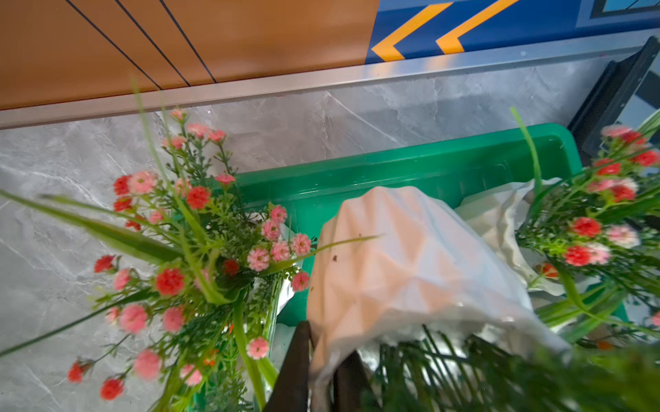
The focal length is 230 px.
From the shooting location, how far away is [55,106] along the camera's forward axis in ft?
0.963

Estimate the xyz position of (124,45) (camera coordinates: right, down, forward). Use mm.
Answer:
(-206, -153, 240)

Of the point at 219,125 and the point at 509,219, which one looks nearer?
the point at 509,219

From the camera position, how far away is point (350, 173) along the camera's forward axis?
0.744ft

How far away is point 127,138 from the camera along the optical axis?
0.278 metres

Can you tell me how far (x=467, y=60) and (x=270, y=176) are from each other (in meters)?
0.301

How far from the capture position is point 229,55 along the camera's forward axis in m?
0.271

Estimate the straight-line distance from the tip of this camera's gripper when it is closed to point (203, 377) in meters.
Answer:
0.062

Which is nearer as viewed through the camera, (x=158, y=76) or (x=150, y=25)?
(x=150, y=25)

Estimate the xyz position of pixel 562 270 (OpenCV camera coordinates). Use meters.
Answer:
(0.145, 0.039, 0.140)

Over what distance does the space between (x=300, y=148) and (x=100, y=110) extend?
10.19 inches

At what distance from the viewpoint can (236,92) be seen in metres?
0.294

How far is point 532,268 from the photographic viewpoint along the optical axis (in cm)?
17.9

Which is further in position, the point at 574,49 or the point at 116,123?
the point at 574,49

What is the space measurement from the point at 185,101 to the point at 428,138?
30.2 cm

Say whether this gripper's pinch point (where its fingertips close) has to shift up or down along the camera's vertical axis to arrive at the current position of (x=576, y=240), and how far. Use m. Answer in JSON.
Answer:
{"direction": "up", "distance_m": 0.032}

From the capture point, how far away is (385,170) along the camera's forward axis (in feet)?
0.765

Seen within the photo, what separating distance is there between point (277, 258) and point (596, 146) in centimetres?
33.4

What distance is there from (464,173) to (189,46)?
1.104 feet

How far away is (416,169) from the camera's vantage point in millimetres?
247

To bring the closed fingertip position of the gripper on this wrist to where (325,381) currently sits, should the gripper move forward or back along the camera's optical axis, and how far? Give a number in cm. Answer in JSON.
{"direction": "back", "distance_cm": 3.1}

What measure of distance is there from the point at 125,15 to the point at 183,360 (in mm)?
280

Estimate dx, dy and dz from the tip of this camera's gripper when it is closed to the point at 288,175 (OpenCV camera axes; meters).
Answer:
(-0.032, -0.074, 0.114)

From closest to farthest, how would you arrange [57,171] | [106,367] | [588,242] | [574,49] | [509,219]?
[588,242]
[509,219]
[106,367]
[57,171]
[574,49]

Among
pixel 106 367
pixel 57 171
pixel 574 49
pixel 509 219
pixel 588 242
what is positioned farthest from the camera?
pixel 574 49

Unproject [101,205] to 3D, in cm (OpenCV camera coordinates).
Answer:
(-25.7, 0.3, 26.8)

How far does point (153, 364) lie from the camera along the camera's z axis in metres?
0.087
